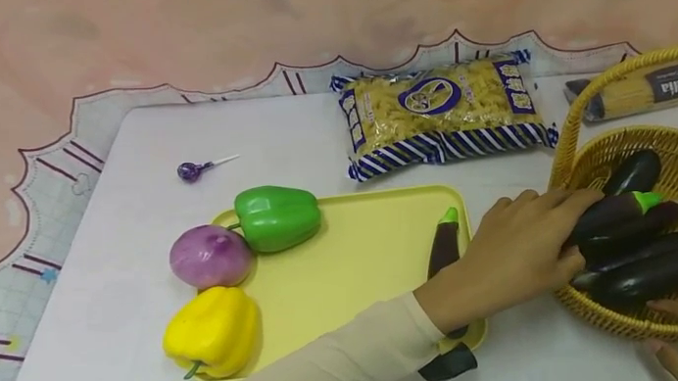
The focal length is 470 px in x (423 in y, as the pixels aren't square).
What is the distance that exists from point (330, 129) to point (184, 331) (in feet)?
1.13

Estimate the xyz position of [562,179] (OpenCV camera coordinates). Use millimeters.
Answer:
(221, -13, 436)

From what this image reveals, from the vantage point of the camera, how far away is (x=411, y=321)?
1.065 ft

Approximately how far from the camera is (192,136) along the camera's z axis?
703 mm

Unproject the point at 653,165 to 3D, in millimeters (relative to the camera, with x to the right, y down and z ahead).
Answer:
(336, -31, 454)

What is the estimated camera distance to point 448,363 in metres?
0.36

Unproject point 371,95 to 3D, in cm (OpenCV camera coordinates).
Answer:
(4.3, -13.6, 61.2)

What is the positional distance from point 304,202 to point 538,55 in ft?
1.27

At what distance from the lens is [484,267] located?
1.075ft

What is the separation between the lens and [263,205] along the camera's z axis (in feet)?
1.74

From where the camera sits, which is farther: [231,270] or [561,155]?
[231,270]

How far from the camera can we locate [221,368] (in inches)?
18.10

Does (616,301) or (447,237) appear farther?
(447,237)

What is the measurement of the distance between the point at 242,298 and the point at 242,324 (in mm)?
32

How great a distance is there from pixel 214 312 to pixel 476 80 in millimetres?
414

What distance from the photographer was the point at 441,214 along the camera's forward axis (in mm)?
530

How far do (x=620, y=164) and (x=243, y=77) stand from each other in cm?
50.6

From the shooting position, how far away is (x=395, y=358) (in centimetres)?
32.2

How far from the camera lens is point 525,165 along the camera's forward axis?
0.56 metres

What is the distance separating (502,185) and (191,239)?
36.2cm
